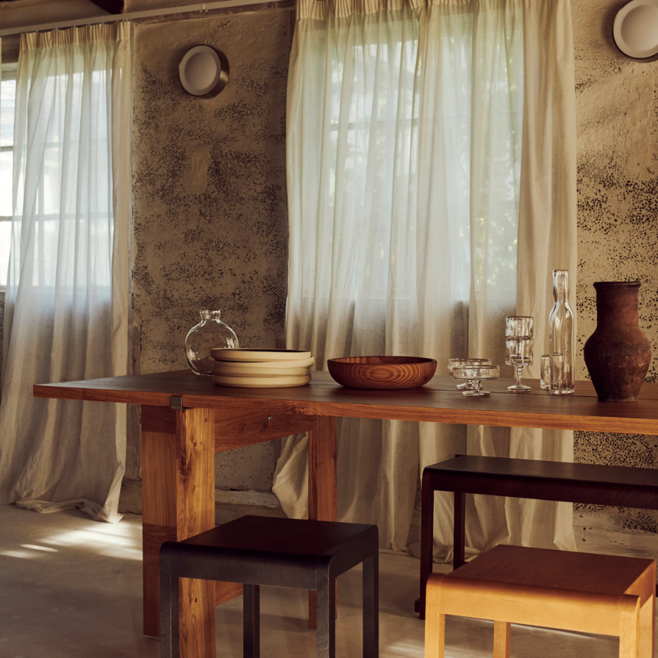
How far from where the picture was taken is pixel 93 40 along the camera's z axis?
4.23 meters

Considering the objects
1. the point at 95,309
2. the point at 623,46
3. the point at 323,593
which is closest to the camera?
the point at 323,593

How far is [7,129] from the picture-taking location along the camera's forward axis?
467cm

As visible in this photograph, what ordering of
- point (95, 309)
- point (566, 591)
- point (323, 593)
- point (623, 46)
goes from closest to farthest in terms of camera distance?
point (566, 591)
point (323, 593)
point (623, 46)
point (95, 309)

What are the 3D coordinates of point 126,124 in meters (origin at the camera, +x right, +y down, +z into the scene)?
(-1.04, -1.06, 4.15)

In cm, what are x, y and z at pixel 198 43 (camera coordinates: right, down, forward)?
(-67, -146, 413)

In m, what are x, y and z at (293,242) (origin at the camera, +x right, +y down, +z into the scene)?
(-0.16, -0.40, 3.74)

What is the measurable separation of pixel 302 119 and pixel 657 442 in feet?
6.98

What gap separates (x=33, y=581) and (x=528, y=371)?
2140 millimetres

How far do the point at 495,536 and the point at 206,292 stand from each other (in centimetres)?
184

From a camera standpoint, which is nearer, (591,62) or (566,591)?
(566,591)

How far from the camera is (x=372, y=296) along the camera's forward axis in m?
3.66

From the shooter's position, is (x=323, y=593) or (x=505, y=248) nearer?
(x=323, y=593)

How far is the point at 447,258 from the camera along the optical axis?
11.6 feet

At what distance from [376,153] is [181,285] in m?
1.24

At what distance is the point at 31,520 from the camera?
12.9 feet

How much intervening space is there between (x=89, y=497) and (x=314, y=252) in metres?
1.76

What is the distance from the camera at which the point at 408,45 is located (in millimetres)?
3613

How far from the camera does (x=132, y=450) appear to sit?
13.8ft

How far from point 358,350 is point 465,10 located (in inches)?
61.6

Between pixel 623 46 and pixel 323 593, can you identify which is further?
pixel 623 46

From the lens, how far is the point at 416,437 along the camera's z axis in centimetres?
355

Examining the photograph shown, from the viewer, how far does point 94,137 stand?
13.8 feet
